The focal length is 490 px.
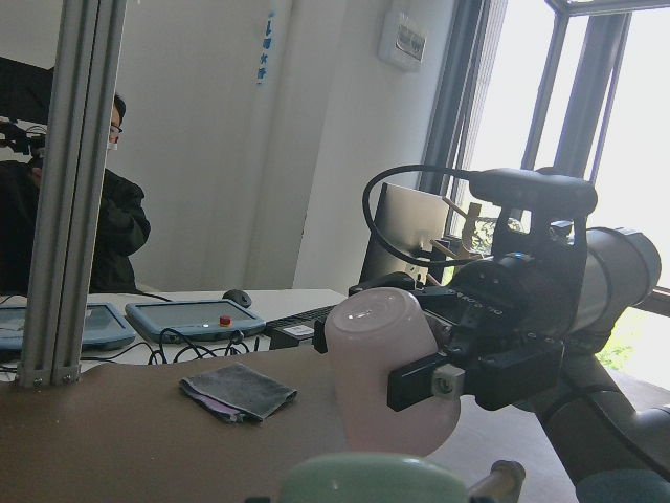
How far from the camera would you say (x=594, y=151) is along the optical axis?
106.02 inches

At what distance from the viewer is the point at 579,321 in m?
0.335

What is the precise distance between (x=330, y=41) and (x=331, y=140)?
485mm

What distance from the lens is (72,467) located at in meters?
0.474

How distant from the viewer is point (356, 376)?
0.825 feet

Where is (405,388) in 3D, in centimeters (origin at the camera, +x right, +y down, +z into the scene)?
(3.4, 6.5, 23.7)

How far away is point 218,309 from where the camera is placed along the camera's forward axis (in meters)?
1.309

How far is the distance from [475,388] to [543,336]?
0.274 ft

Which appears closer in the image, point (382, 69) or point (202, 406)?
point (202, 406)

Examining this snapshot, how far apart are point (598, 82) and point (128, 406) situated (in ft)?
9.360

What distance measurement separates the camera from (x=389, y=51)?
2.636 meters

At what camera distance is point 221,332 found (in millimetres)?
1165

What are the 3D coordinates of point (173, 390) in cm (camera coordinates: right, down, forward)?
(-22.3, 18.7, 66.9)

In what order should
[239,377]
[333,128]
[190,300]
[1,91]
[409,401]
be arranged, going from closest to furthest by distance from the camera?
[409,401], [239,377], [1,91], [190,300], [333,128]

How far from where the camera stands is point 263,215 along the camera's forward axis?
2.721m

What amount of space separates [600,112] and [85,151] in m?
2.789

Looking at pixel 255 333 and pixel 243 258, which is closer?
pixel 255 333

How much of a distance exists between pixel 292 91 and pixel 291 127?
0.609ft

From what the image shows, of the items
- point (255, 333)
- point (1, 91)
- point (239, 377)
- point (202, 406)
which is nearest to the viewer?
point (202, 406)

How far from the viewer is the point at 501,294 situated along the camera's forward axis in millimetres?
305

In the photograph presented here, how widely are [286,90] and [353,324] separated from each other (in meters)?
2.529

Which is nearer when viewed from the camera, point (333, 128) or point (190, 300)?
point (190, 300)

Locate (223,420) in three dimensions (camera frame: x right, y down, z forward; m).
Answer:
(-0.142, 0.211, 0.618)
